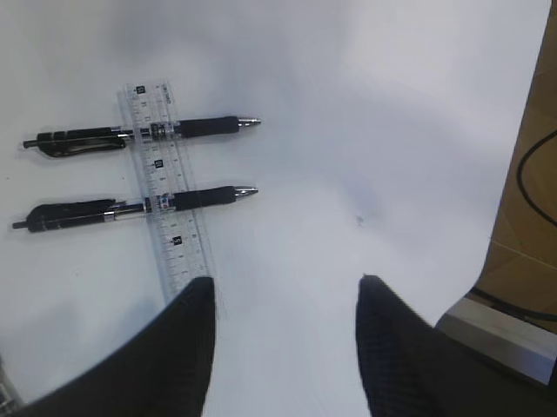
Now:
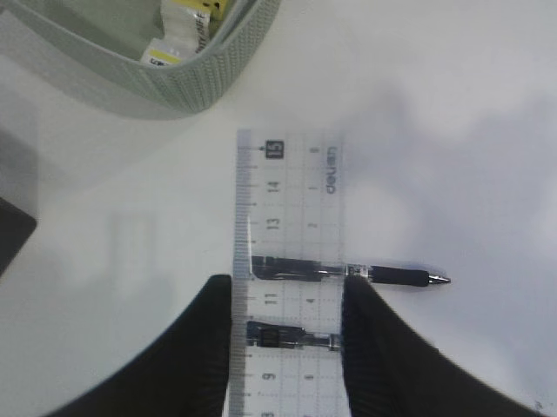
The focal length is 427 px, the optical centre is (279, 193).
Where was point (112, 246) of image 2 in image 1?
out of view
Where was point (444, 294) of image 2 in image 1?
[258, 137]
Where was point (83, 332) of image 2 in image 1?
out of view
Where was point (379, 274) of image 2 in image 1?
[188, 127]
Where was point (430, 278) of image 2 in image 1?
[240, 121]
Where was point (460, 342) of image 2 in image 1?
[280, 178]
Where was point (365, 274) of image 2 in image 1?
[171, 129]
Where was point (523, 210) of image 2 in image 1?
[321, 43]
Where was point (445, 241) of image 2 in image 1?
[251, 85]
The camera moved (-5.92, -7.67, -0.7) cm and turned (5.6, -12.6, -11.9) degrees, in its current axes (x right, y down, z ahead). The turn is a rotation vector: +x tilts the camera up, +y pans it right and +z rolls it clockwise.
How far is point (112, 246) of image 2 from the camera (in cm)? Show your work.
Same point in image 1: out of view, so can't triangulate
Depth by eye: about 30.8 cm
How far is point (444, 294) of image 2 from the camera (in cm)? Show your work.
Same point in image 1: (258, 137)
Lens distortion: small
With the camera's turn undone = (258, 137) rotated by (-5.6, 12.6, 11.9) degrees = (360, 185)
Disparity in y = 185 - 294 = -109 px
Pixels from centre = 185 - 193 = -8 px
Depth = (focal length * move down - pixels from centre * move ahead) / disparity = (427 * (-7.67) - (-8) * (-0.7)) / (-109) = (-3275.09 - 5.6) / (-109) = -3280.69 / (-109) = 30.1 cm
